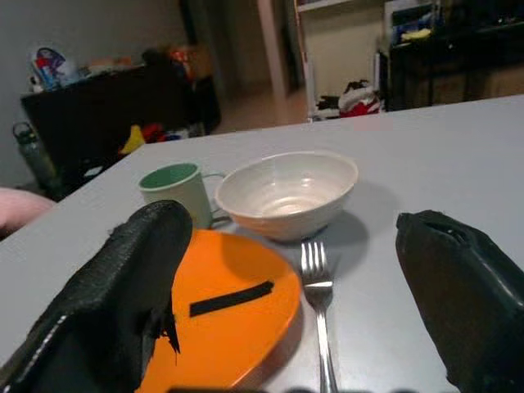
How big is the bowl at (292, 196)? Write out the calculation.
True size ≈ 14.6 cm
Edge pixels: (214, 196), (344, 196)
Size in the image = 344 - 214 = 130 px
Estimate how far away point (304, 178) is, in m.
0.44
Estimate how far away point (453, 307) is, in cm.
7.5
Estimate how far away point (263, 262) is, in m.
0.34
